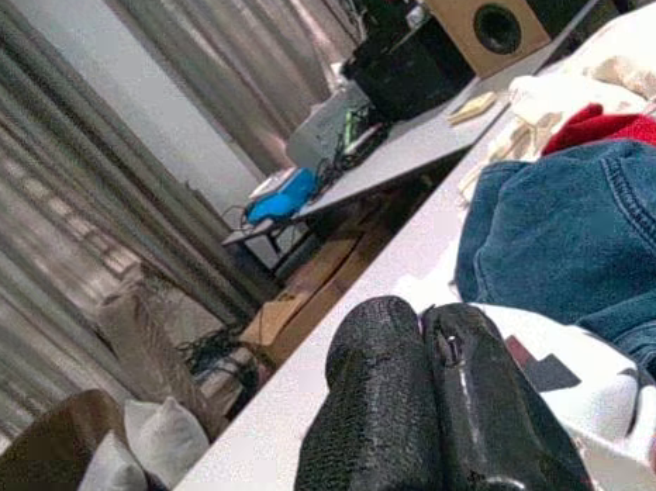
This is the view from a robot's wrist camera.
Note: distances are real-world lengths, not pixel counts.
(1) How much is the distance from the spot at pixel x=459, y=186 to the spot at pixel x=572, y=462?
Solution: 70.7 cm
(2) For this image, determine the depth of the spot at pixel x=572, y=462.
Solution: 6.3 cm
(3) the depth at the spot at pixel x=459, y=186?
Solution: 74.7 cm
